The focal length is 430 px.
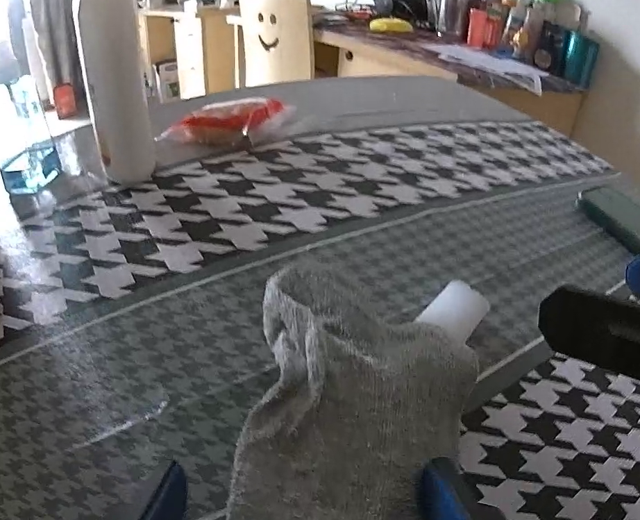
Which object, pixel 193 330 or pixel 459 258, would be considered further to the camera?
pixel 459 258

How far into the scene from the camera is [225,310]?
181 mm

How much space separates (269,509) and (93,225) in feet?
0.667

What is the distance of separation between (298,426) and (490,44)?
1.206 m

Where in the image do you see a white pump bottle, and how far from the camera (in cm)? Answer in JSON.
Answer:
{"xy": [111, 71], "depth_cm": 21.9}

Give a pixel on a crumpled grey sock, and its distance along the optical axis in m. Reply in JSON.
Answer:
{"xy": [348, 439], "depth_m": 0.106}

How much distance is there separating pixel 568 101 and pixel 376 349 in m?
1.079

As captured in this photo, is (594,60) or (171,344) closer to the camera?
(171,344)

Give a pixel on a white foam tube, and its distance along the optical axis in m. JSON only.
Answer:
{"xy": [455, 313], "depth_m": 0.174}

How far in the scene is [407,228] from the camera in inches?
9.49

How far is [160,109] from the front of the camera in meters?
0.396

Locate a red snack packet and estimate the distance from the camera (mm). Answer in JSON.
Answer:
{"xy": [230, 123], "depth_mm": 306}

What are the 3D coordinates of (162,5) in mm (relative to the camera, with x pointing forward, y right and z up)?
(2139, -896, 1602)

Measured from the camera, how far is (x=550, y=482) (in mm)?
125

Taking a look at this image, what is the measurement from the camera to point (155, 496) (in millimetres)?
80

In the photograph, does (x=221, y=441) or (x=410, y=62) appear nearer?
(x=221, y=441)

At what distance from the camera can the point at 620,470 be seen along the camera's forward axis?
0.128m

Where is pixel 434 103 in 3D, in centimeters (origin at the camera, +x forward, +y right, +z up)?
(45.8, 13.0, 18.4)

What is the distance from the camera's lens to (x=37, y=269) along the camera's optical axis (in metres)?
0.199

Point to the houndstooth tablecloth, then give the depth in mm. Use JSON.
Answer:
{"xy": [369, 196], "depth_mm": 266}

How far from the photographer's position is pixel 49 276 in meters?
0.194

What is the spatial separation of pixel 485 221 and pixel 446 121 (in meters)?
0.196
